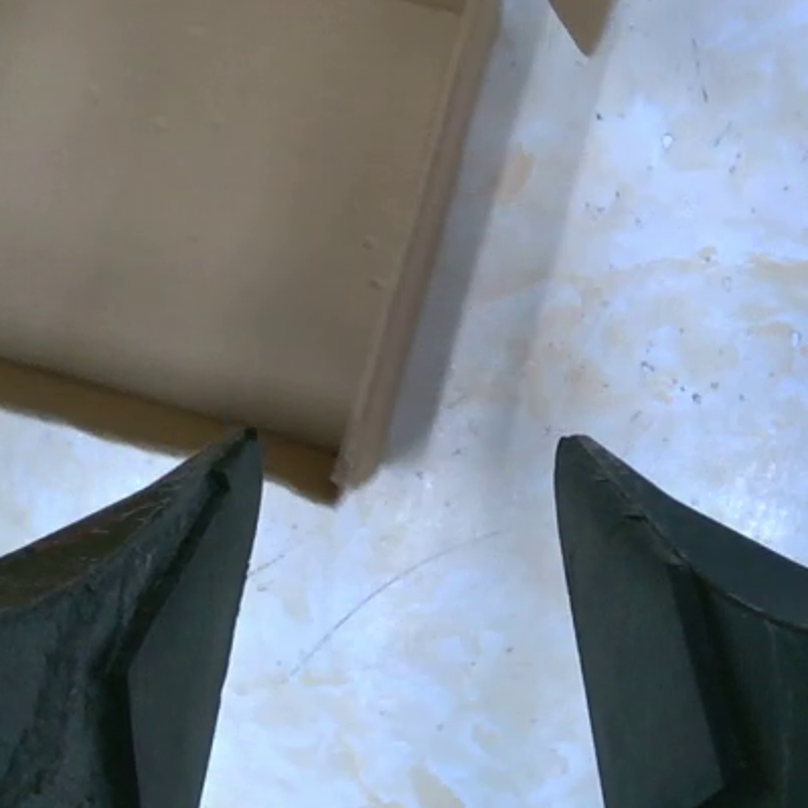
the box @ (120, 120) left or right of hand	left
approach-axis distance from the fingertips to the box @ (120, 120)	20.9 cm
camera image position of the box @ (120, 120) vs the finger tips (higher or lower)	higher
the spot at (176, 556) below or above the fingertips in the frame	below
